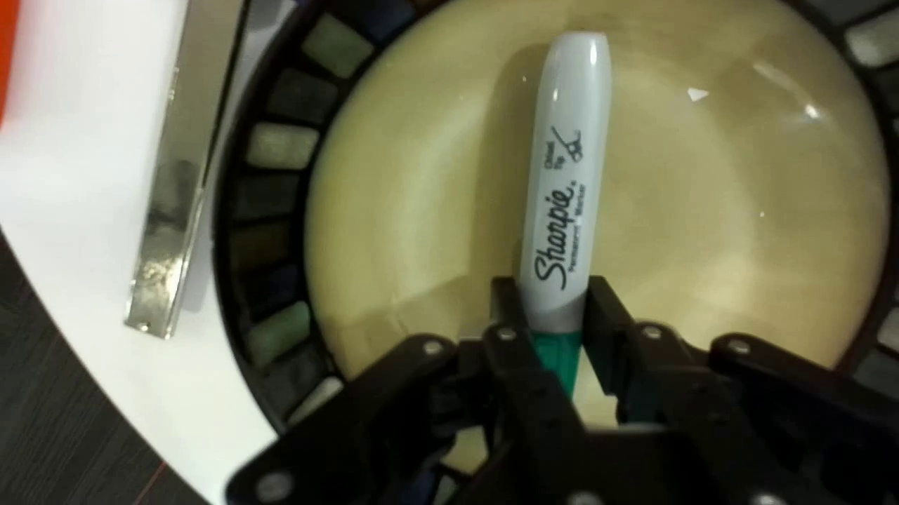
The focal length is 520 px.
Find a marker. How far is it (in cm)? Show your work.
Position in the image: (565, 183)
Opposite edges: (525, 210), (596, 218)
Span in the image = sqrt((596 - 525)^2 + (218 - 210)^2) = 71 px
True span: about 2.0 cm
Distance from the camera = focal length * true span / span in the image = 520 * 2.0 / 71 = 14.6 cm
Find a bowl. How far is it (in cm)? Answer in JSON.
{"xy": [666, 210], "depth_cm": 16.4}
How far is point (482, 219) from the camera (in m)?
0.161
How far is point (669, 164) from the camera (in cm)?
15.9
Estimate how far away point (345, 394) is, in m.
0.103
